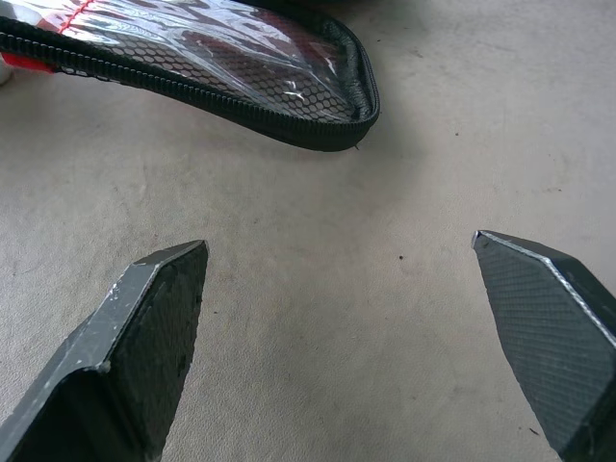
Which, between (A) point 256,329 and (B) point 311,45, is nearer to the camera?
(A) point 256,329

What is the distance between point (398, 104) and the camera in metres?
0.169

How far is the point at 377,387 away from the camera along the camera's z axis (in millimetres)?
96

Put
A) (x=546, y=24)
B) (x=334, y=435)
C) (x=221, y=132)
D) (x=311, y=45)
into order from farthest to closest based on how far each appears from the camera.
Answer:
(x=546, y=24), (x=311, y=45), (x=221, y=132), (x=334, y=435)

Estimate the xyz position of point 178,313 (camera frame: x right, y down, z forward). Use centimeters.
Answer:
(-2.7, 1.7, 8.0)

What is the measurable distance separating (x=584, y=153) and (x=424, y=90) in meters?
0.072

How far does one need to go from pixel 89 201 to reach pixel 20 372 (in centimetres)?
5.7

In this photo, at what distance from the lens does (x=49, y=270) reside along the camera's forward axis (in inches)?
4.39

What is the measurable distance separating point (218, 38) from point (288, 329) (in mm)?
134

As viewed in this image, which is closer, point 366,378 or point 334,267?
point 366,378

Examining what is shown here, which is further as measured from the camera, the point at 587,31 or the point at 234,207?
the point at 587,31

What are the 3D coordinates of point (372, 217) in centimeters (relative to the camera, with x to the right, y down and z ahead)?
(2.2, -0.6, 13.1)

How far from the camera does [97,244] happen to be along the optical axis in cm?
11.8

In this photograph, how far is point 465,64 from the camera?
19.3 centimetres

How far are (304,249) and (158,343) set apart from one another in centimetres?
6.1

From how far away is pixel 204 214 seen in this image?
5.02 inches

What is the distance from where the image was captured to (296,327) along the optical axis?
0.346 ft

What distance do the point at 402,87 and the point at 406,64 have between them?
21mm

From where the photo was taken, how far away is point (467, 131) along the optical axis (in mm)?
161

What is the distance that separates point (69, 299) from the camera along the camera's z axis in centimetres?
10.6

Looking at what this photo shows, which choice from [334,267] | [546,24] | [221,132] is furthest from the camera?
[546,24]

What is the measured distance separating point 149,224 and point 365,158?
0.082 meters

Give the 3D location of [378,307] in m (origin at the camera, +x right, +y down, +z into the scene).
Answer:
(0.020, 0.021, 0.110)
